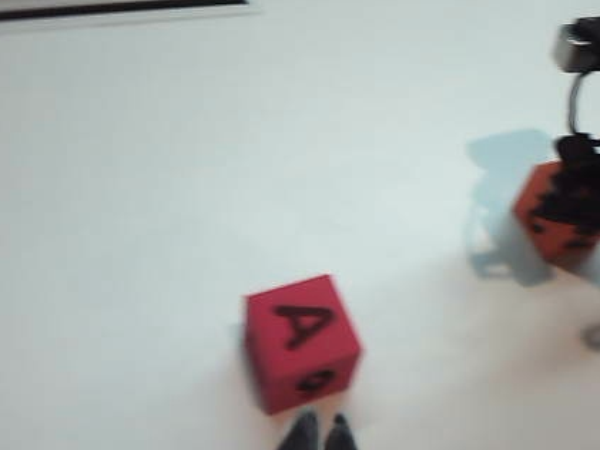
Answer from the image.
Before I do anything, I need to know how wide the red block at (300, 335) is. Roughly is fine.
6 centimetres

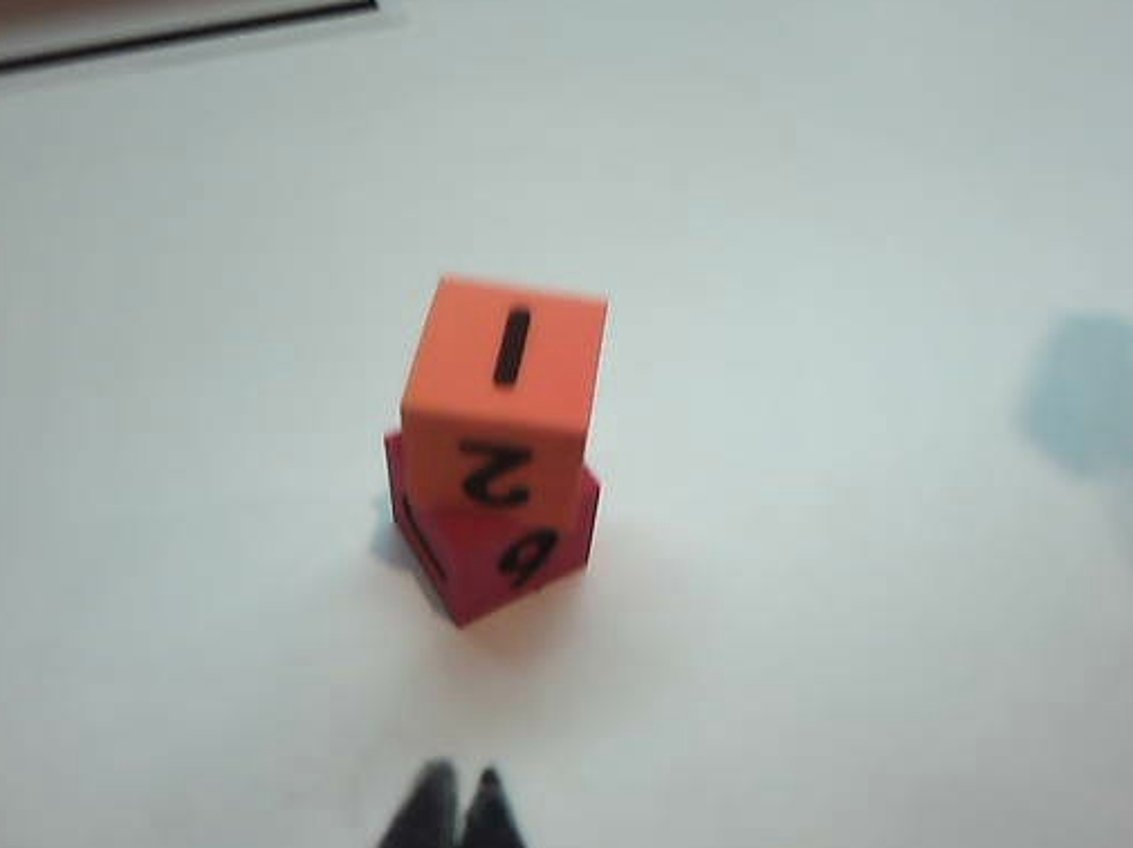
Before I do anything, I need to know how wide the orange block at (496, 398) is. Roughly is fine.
5 centimetres

